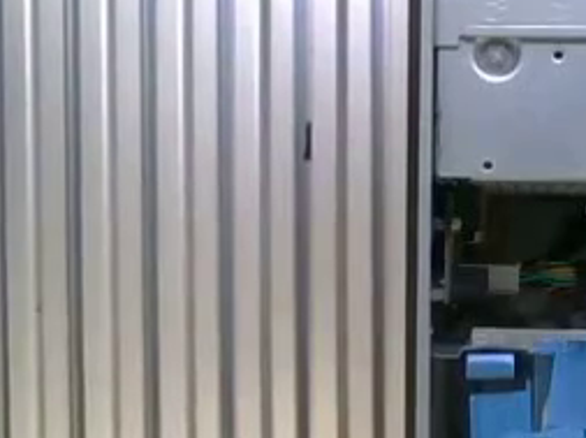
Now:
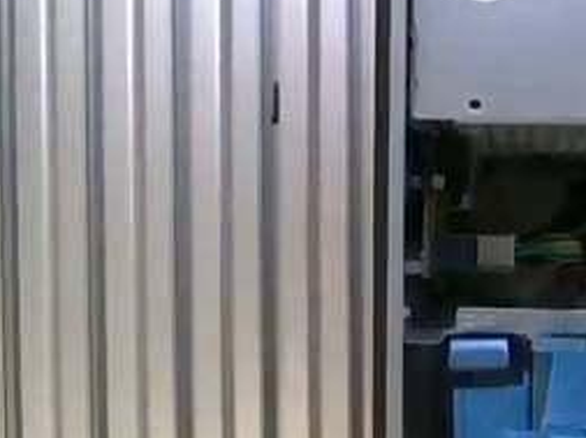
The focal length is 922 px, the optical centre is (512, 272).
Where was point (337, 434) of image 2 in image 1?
[361, 431]
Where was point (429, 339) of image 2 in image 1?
[448, 353]
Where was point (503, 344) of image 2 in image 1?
[510, 358]
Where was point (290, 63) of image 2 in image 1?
[321, 108]
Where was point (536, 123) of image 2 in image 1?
[536, 180]
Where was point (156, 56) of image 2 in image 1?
[204, 101]
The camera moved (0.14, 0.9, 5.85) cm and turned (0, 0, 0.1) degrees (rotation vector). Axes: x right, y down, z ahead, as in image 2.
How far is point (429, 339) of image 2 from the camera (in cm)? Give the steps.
Same point in image 1: (448, 353)
Lens distortion: small
Corrected for the turn = (448, 353) rotated by (0, 0, -0.1) degrees = (448, 353)
Disparity in x = 448 - 429 = 19 px
Pixels from centre = 448 - 512 = -64 px
Depth = (focal length · move right - pixels from centre · move ahead) / disparity = (922 · 0.14 - (-64) · 5.85) / 19 = (129.08 - (-374.4)) / 19 = 503.48 / 19 = 26.5 cm
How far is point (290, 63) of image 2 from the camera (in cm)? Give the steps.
Same point in image 1: (321, 108)
Lens distortion: small
Corrected for the turn = (321, 108) rotated by (0, 0, -0.1) degrees = (321, 108)
Disparity in y = 108 - 63 = 45 px
Pixels from centre = 108 - 272 = -164 px
Depth = (focal length · move down - pixels from centre · move ahead) / disparity = (922 · 0.9 - (-164) · 5.85) / 45 = (829.8 - (-959.4)) / 45 = 1789.2 / 45 = 39.8 cm
